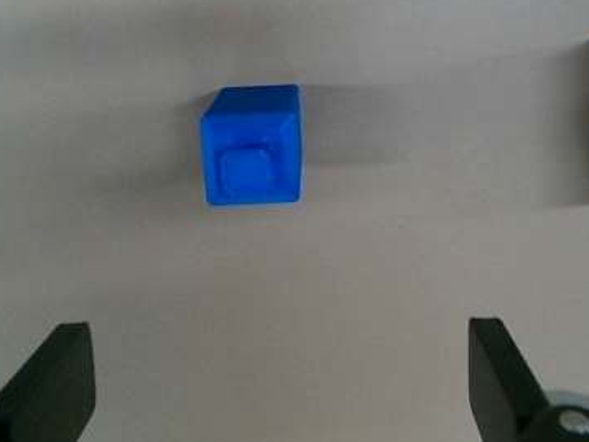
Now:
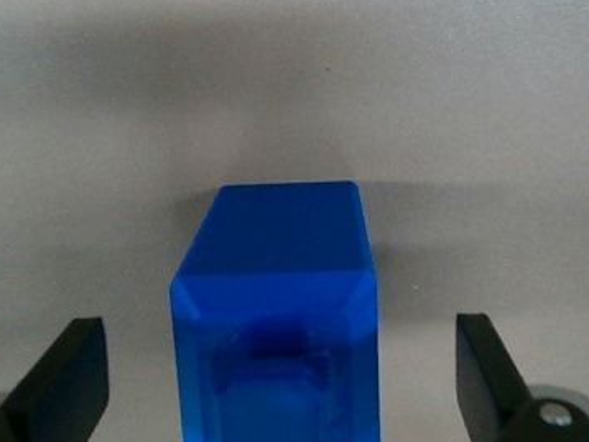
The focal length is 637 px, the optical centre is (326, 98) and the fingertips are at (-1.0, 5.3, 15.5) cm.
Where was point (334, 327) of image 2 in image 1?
[275, 136]
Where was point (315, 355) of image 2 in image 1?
[267, 148]
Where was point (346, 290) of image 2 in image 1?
[281, 120]
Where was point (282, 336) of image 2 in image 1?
[252, 140]
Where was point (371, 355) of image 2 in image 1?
[294, 150]
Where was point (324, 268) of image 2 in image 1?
[273, 113]
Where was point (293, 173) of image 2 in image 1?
[263, 80]
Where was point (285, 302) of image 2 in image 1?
[253, 125]
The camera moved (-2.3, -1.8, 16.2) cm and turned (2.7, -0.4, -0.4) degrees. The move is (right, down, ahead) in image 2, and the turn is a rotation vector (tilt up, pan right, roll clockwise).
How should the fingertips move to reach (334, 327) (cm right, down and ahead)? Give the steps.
Match in image 1: (275, 136)
Lens distortion: small
With the camera's turn undone = (275, 136) rotated by (-2.7, 0.4, 0.4) degrees = (279, 166)
Disparity in y = 166 − 327 = -161 px
Pixels from centre = 166 − 98 = 68 px
Depth = (focal length × move down − pixels from centre × move ahead) ÷ disparity = (637 × (-1.8) − 68 × 16.2) ÷ (-161) = (-1146.6 − 1101.6) ÷ (-161) = -2248.2 ÷ (-161) = 14.0 cm
Right of the camera = (x − centre x) × depth ÷ focal length = (334 − 326) × 14.0 ÷ 637 = 0.2 cm
Down from the camera = (y − centre y) × depth ÷ focal length = (327 − 98) × 14.0 ÷ 637 = 5.0 cm
Offset = (right, down, depth) − fingertips = (0.2, 5.0, 14.0) − (-1.0, 5.3, 15.5) = (1.2, -0.3, -1.5) cm
Between the fingers? yes
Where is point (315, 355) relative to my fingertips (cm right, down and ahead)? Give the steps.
Match in image 1: (267, 148)
Lens distortion: small
With the camera's turn undone = (267, 148) rotated by (-2.7, 0.4, 0.4) degrees = (271, 178)
Disparity in y = 178 − 355 = -177 px
Pixels from centre = 178 − 98 = 80 px
Depth = (focal length × move down − pixels from centre × move ahead) ÷ disparity = (637 × (-1.8) − 80 × 16.2) ÷ (-177) = (-1146.6 − 1296) ÷ (-177) = -2442.6 ÷ (-177) = 13.8 cm
Right of the camera = (x − centre x) × depth ÷ focal length = (315 − 326) × 13.8 ÷ 637 = -0.2 cm
Down from the camera = (y − centre y) × depth ÷ focal length = (355 − 98) × 13.8 ÷ 637 = 5.6 cm
Offset = (right, down, depth) − fingertips = (-0.2, 5.6, 13.8) − (-1.0, 5.3, 15.5) = (0.8, 0.3, -1.7) cm
Between the fingers? yes
